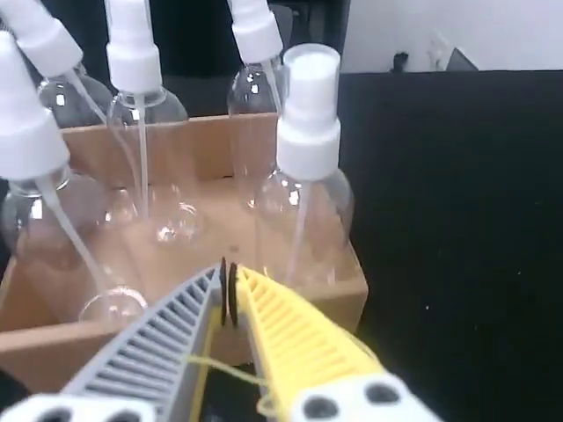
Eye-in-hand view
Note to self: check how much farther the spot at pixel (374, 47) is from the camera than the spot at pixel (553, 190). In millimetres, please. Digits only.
1269
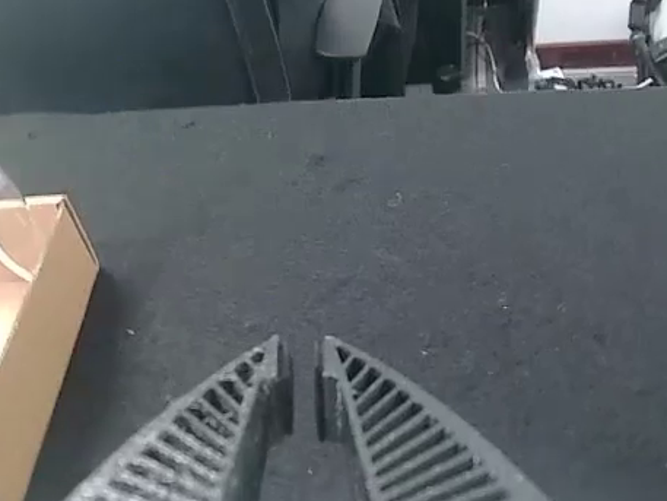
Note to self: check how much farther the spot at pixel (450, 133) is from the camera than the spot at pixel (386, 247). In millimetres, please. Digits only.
59
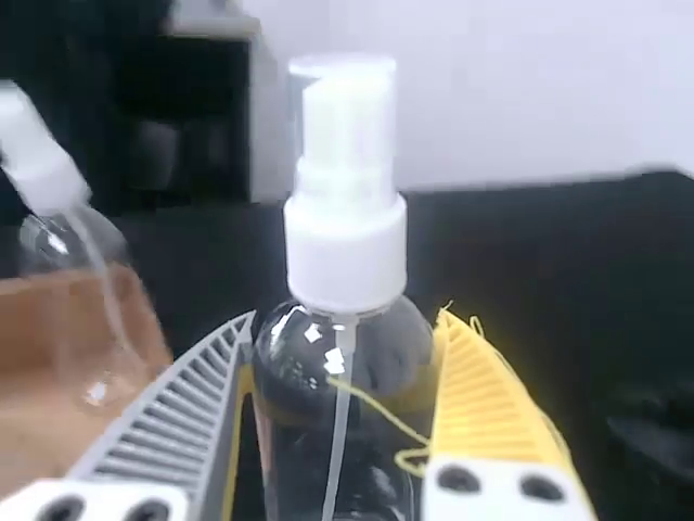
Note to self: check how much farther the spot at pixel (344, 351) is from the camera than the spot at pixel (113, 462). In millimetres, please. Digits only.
25
